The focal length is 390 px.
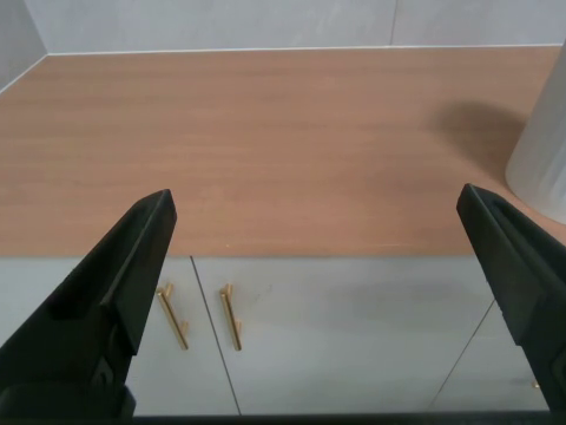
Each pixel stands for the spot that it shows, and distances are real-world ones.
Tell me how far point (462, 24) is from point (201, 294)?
79.2 cm

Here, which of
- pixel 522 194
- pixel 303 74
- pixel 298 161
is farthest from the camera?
pixel 303 74

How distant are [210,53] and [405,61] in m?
0.43

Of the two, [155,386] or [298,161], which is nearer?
[298,161]

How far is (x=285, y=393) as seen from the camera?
2.662 ft

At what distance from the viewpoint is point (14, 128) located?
2.091 ft

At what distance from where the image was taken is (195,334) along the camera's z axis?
605 millimetres

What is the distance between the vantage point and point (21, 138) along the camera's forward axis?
61.1 cm

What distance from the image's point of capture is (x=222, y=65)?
81.4cm

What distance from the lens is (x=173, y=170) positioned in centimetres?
53.3

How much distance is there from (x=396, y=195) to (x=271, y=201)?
6.20 inches

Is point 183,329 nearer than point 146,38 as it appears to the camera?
Yes

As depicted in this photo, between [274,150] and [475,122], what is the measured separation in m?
0.34

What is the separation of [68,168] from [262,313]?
13.55 inches

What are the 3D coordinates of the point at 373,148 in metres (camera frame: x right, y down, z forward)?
(0.133, -0.095, 0.562)

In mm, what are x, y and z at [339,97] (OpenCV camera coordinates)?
(100, -207, 687)

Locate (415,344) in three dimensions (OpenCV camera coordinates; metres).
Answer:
(0.216, 0.214, 0.615)

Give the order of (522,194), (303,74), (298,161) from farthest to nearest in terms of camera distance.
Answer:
1. (303,74)
2. (298,161)
3. (522,194)

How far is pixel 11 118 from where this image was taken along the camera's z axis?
26.20 inches

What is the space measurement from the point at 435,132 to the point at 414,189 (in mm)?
155

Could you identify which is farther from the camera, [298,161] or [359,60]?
[359,60]

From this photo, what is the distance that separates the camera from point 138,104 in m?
0.69

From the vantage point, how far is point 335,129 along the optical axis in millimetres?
605
